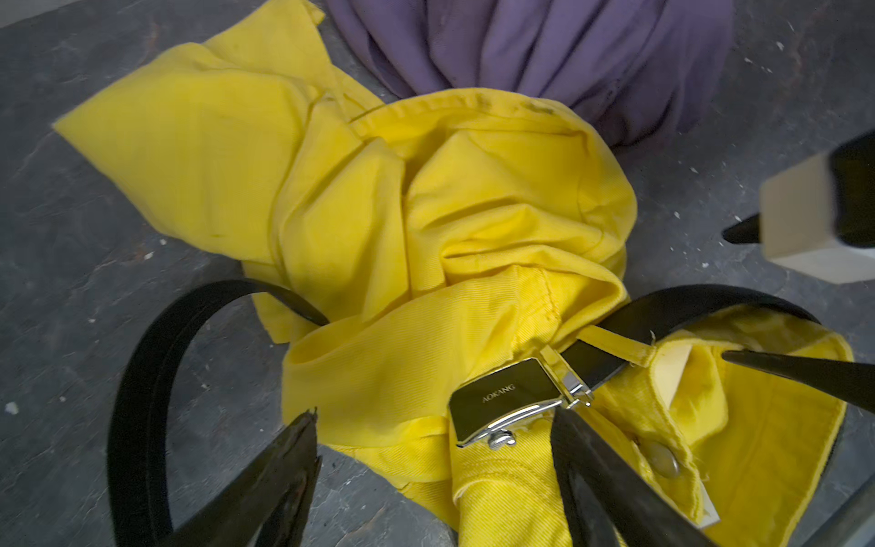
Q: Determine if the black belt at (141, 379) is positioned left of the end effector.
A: yes
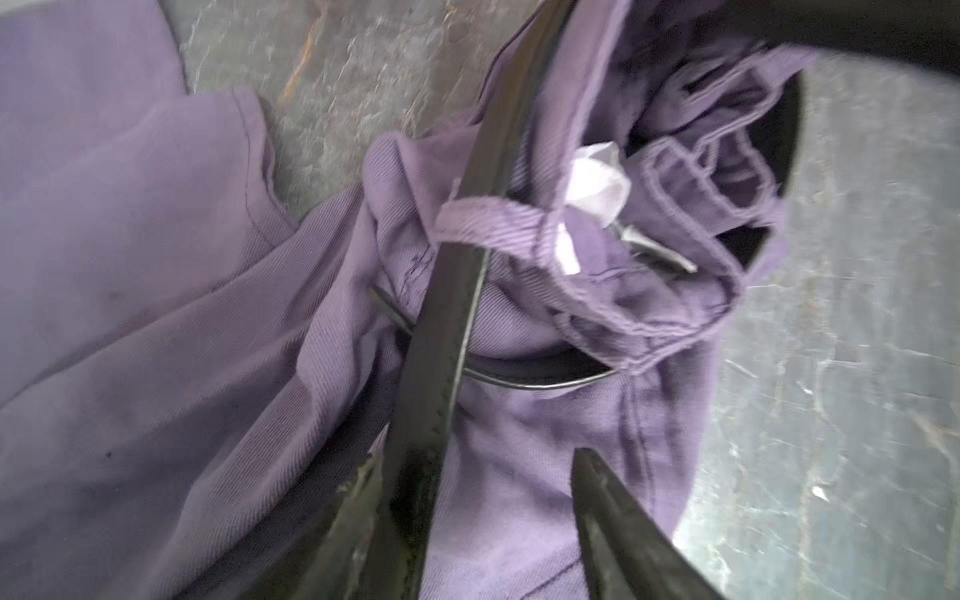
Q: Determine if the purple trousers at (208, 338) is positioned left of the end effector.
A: yes
